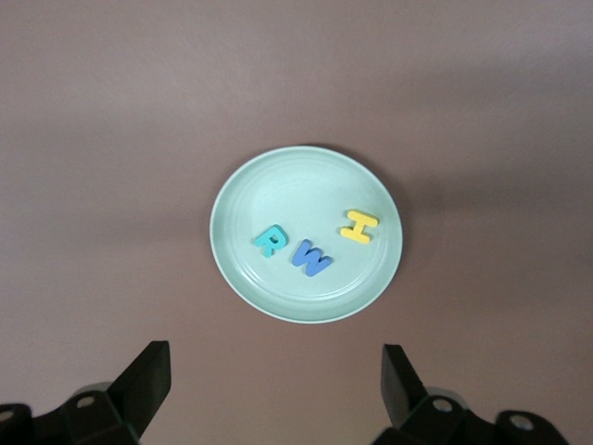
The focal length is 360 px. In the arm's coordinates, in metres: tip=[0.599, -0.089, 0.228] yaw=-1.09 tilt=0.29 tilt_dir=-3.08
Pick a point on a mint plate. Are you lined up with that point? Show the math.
Mint plate: pixel (279, 185)
Going straight down, the gripper lands at: (314, 210)
Offset right in the picture ~ -0.037 m
Offset up in the picture ~ 0.026 m
Picture right, in the arm's axes = (cos(yaw), sin(yaw)) = (cos(-1.09), sin(-1.09)) = (0.462, -0.887)
Picture up, in the arm's axes = (-sin(yaw), cos(yaw)) = (0.887, 0.462)
Move = offset right * picture right + offset up * picture up = -0.037 * (0.462, -0.887) + 0.026 * (0.887, 0.462) = (0.006, 0.045) m
Goal = tip + move = (0.599, -0.089) + (0.006, 0.045) = (0.605, -0.044) m
Length of the move = sqrt(0.006**2 + 0.045**2) = 0.045 m
Lined up (within 0.02 m)? 0.045 >= 0.02, so no
